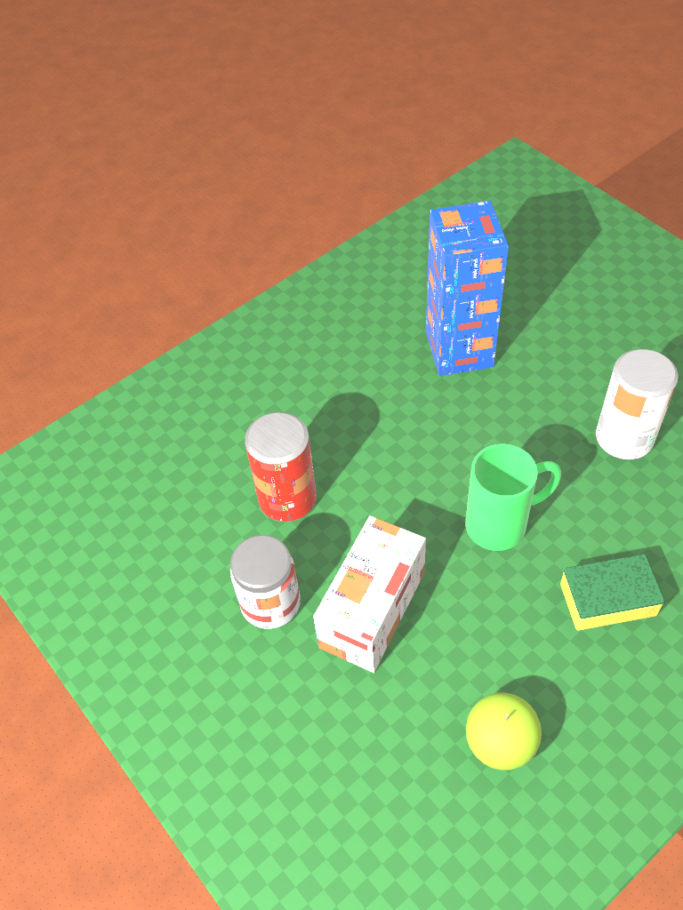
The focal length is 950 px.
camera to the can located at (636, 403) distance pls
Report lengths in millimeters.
999
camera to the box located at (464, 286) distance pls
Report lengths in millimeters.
1048
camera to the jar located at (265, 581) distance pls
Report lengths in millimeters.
912
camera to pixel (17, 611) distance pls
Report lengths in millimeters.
1012
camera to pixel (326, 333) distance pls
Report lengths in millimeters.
1218
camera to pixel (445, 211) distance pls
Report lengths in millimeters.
1044
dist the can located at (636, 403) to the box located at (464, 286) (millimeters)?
224
